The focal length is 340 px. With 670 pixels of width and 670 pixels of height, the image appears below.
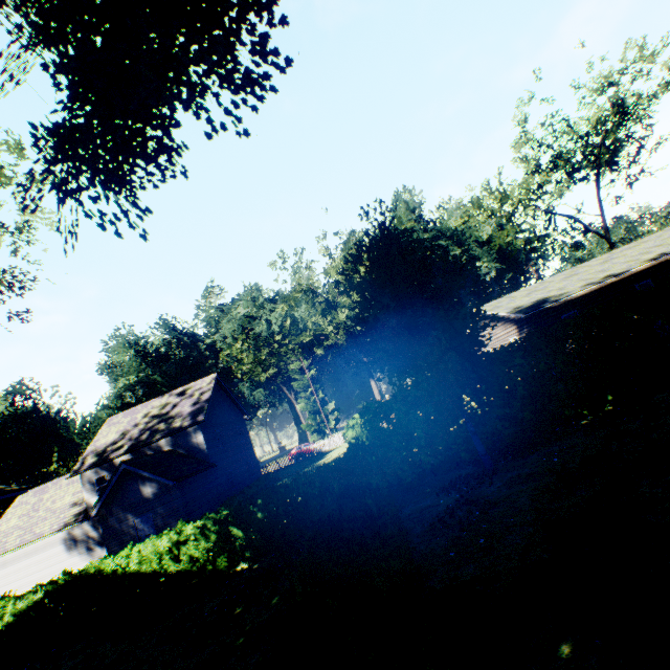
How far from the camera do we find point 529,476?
8.46 m

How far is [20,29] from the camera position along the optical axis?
8.40 meters

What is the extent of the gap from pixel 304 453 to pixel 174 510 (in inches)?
808

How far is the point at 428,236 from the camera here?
60.2 metres

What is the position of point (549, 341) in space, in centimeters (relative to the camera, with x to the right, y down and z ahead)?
(755, 24, 1181)

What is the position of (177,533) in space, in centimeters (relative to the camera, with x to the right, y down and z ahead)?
(-526, 663, 1119)

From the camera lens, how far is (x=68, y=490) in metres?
29.4

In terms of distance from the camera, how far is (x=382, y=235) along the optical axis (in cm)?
1081

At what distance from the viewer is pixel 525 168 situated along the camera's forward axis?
112 feet

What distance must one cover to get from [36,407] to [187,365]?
30766 millimetres

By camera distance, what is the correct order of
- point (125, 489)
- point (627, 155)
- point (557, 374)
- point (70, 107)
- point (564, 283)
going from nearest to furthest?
point (70, 107), point (557, 374), point (125, 489), point (564, 283), point (627, 155)

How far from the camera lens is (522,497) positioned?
7.48m

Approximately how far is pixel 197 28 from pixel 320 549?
408 inches

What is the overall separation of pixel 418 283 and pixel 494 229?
64797 mm

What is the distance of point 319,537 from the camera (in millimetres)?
4723

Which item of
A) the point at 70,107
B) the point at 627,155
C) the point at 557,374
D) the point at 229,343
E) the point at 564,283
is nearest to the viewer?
the point at 70,107

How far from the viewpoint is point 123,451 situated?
2630 cm

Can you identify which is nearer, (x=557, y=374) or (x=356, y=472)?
(x=356, y=472)

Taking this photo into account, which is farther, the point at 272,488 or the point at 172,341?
the point at 172,341

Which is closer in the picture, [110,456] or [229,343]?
[110,456]

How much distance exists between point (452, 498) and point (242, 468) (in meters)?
25.7

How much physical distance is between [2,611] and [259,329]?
2284 inches

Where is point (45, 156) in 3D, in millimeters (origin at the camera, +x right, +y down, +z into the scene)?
(-6602, -4071, 7641)
